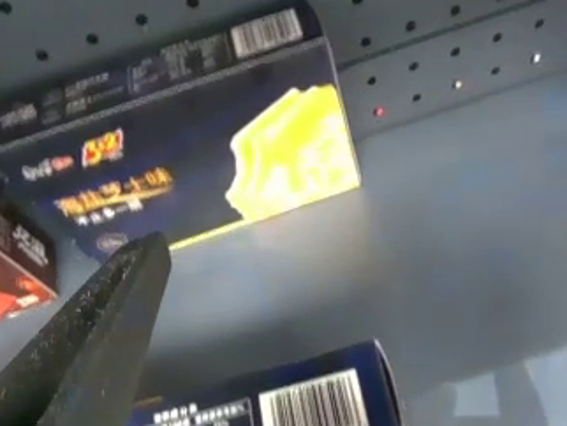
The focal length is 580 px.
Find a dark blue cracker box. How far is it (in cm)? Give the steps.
Pixel: (180, 141)
Edges: (13, 195), (337, 92)
Size in pixels = sqrt((337 - 13)^2 + (195 - 92)^2) = 340 px
Actual size: about 16.1 cm
Depth = focal length * actual size / size in pixels = 580 * 16.1 / 340 = 27.5 cm
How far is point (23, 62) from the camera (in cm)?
26.1
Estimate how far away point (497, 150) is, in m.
0.334
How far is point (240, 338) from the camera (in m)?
0.300
